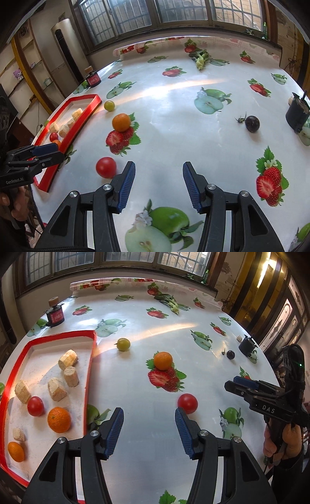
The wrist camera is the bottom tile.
<question>From where this photo was taken, how far away is the green fruit near (x=123, y=344)? [meters]</question>
<answer>about 0.224 meters</answer>
<question>Measure the width of the green fruit near (x=123, y=344) from the image. [meters]</question>
<answer>about 0.027 meters</answer>
<question>From where this photo was taken, how far away is the dark plum near (x=230, y=354)? [meters]</question>
<answer>about 0.286 meters</answer>
